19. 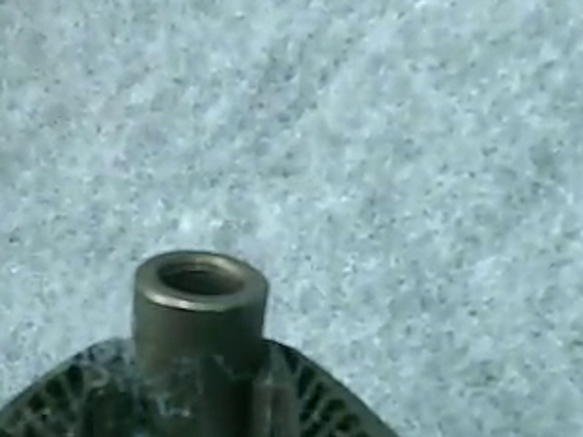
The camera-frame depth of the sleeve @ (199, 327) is 106 millimetres.
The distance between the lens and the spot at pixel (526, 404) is 147 millimetres.
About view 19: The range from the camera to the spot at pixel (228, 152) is 164 millimetres.
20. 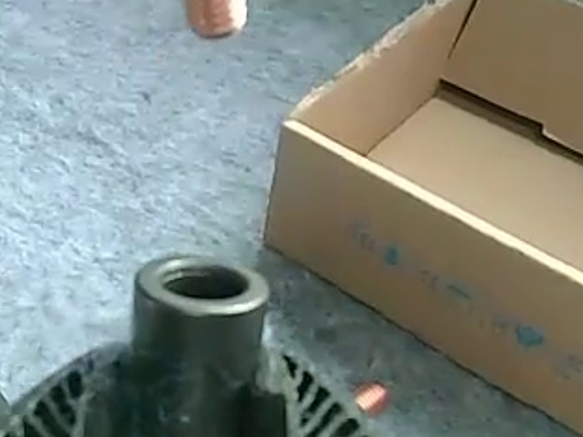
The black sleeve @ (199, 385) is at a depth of 107 millimetres.
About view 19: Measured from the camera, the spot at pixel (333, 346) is 156 millimetres away.
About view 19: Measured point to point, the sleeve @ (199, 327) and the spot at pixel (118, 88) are 80 millimetres apart.
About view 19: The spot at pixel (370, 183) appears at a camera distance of 156 millimetres.
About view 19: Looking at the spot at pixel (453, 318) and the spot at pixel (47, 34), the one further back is the spot at pixel (47, 34).
